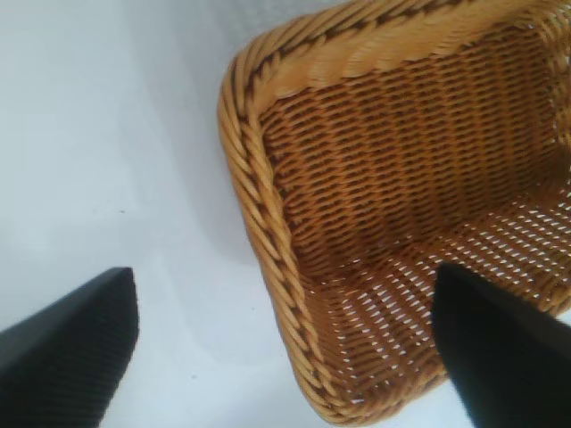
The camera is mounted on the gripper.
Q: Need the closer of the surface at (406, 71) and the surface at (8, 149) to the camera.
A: surface at (8, 149)
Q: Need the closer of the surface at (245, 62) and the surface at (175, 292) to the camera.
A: surface at (245, 62)
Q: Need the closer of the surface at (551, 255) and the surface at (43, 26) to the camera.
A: surface at (43, 26)
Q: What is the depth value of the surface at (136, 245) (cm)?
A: 26.0
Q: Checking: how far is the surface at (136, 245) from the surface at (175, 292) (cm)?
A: 3.7
